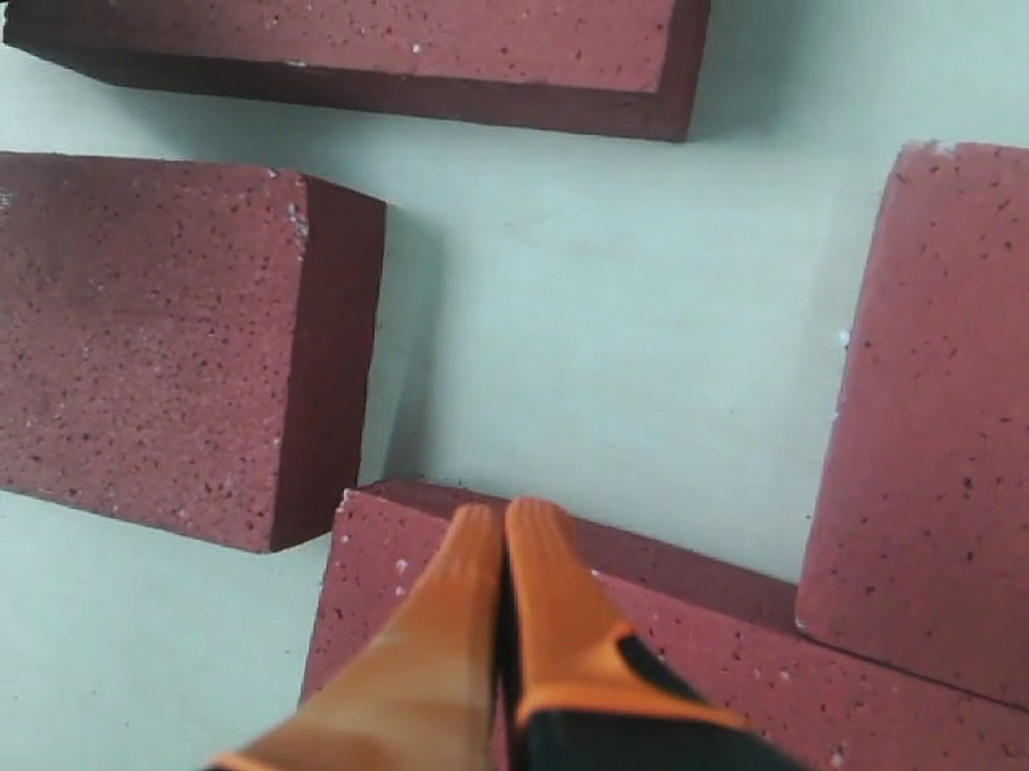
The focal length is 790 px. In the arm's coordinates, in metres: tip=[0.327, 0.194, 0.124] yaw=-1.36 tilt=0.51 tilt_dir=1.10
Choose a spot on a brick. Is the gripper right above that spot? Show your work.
Brick: at (187, 304)
Going straight down, the gripper lands at: (676, 439)
Gap right in the image ≈ -0.146 m
Gap up in the image ≈ 0.038 m
Image right, in the arm's axes = (cos(yaw), sin(yaw)) = (cos(-1.36), sin(-1.36)) = (0.209, -0.978)
Image up, in the arm's axes = (-sin(yaw), cos(yaw)) = (0.978, 0.209)
Move = gap right · image right + gap up · image up = -0.146 · (0.209, -0.978) + 0.038 · (0.978, 0.209) = (0.007, 0.151) m
Target = tip + move = (0.327, 0.194) + (0.007, 0.151) = (0.334, 0.345) m
Length of the move = √(0.007² + 0.151²) = 0.151 m
Lined up (within 0.02 m)? 0.151 ≥ 0.02, so no
